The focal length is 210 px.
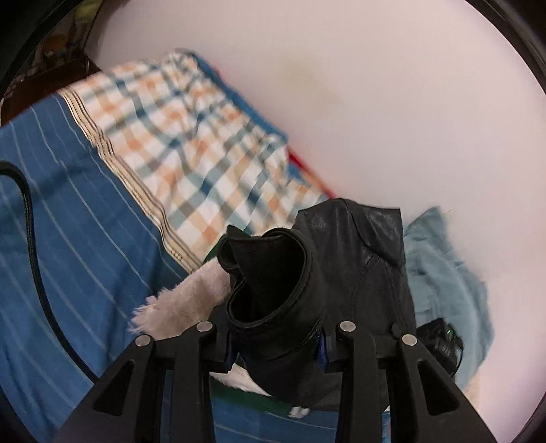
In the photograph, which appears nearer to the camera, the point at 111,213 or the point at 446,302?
the point at 111,213

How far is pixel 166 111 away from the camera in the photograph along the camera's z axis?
1.551 ft

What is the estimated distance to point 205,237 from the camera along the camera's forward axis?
0.43 m

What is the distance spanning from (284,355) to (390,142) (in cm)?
86.3

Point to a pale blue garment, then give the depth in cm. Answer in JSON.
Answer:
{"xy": [444, 273], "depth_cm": 63.5}

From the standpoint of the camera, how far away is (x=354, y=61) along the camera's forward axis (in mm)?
534

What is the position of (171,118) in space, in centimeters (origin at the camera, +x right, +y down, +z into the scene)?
(-29.7, -32.1, 48.1)

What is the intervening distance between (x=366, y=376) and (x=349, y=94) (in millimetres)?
841

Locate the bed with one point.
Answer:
(68, 218)

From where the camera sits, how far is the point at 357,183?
84.6cm

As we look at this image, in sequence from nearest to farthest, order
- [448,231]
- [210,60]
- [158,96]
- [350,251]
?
[350,251]
[158,96]
[210,60]
[448,231]

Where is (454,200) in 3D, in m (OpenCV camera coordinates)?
(0.852, -0.143, 0.715)

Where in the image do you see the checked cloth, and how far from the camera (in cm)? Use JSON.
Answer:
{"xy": [191, 147], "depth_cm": 49.9}

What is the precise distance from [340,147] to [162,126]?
65.8cm

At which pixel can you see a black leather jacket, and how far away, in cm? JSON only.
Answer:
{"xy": [345, 279], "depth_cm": 16.5}

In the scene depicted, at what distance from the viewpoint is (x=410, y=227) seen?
0.85m

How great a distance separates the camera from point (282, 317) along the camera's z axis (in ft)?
0.25

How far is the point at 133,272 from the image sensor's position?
0.29 metres

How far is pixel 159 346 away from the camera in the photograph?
0.07 metres

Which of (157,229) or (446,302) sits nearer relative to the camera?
(157,229)

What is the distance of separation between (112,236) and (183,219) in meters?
0.16
